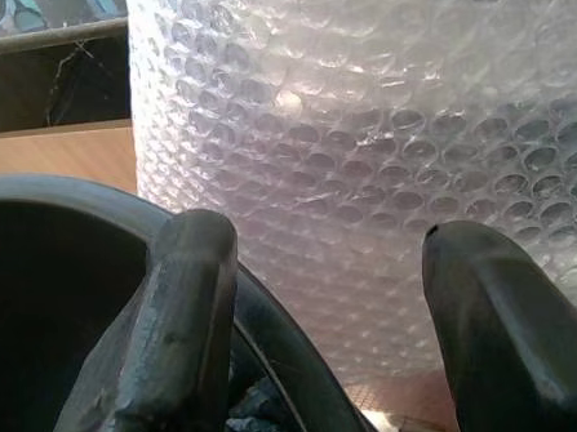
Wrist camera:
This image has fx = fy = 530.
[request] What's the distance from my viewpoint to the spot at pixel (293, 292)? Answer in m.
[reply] 0.183 metres
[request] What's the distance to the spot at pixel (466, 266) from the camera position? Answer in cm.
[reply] 8.1 centimetres
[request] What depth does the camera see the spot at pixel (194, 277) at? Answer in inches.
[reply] 2.9 inches
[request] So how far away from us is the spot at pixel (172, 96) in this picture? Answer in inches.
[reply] 6.2 inches
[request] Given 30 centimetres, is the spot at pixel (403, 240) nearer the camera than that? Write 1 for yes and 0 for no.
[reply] 1
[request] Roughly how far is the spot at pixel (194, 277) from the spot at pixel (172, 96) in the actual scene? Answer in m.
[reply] 0.099 metres
